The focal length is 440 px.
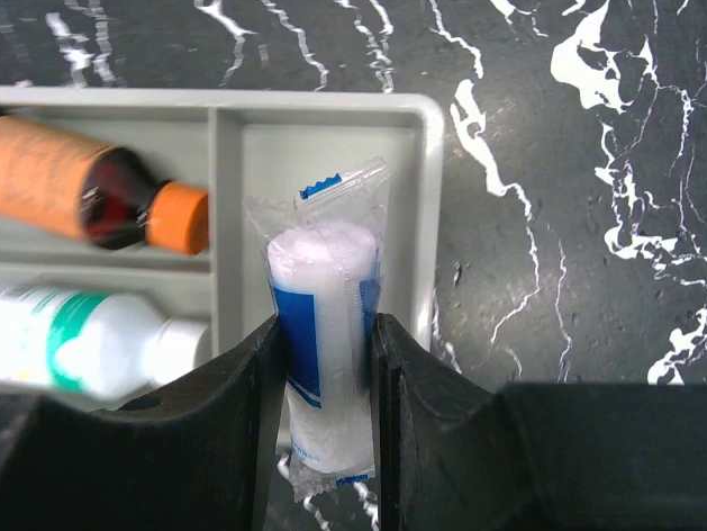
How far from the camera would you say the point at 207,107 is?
166mm

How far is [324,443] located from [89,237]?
0.396 feet

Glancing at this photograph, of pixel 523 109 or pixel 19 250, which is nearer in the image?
pixel 523 109

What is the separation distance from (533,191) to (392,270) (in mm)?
72

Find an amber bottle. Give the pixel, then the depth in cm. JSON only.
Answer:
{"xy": [60, 189], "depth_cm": 16.5}

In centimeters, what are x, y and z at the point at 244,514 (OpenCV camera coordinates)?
(-2.1, 4.8, 8.4)

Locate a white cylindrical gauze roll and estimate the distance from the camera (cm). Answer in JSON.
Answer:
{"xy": [326, 279], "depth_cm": 11.5}

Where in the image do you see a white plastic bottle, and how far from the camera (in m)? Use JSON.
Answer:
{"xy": [93, 341], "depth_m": 0.176}

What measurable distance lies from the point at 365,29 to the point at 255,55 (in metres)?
0.05

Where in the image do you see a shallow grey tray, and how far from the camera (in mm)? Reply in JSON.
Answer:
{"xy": [329, 101], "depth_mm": 165}

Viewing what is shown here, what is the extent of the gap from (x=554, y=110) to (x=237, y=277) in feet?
0.52

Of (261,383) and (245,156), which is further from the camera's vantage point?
(245,156)

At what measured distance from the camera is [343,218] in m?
0.12

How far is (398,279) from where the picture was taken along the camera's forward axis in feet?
0.67

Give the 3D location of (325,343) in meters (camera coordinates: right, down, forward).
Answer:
(-0.008, 0.022, 0.125)

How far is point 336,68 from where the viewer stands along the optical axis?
0.638ft

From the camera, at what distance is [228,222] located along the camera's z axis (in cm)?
18.8

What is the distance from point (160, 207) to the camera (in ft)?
0.57

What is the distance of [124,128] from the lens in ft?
0.65

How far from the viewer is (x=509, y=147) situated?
0.19 metres

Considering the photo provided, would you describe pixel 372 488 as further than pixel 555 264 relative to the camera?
Yes
